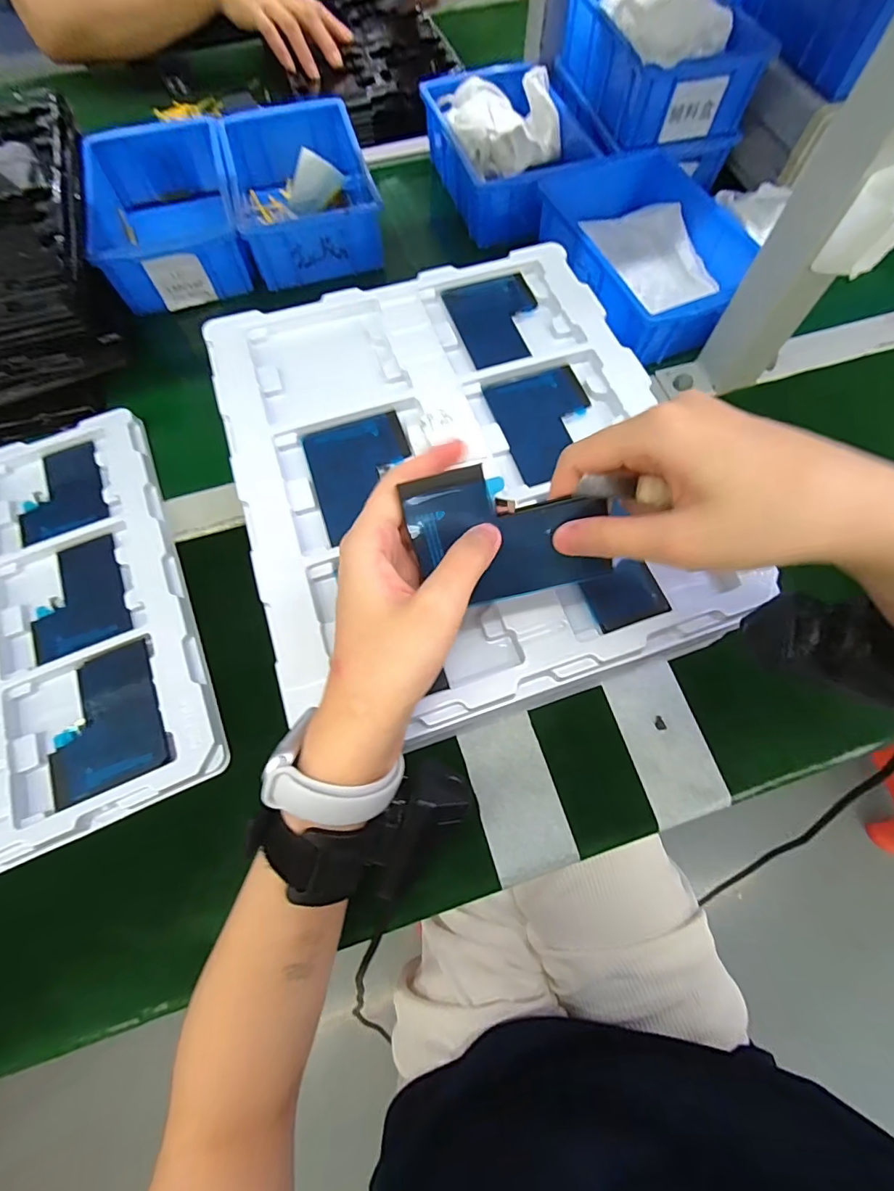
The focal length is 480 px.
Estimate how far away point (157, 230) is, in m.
0.462
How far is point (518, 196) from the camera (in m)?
0.489
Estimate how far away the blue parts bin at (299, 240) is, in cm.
50.0
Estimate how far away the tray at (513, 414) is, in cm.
31.3
